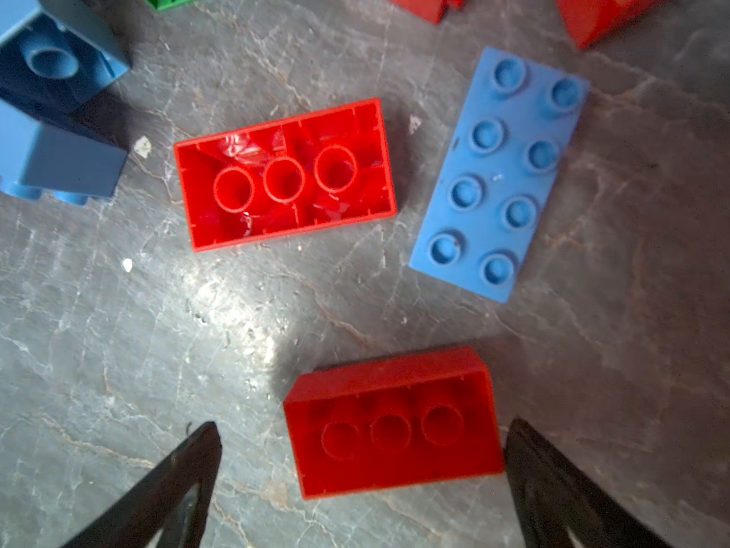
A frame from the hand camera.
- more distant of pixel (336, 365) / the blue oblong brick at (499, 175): pixel (336, 365)
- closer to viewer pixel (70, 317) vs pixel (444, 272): pixel (444, 272)
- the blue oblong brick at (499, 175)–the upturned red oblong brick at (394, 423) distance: 7.9 cm
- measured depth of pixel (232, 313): 12.1 cm
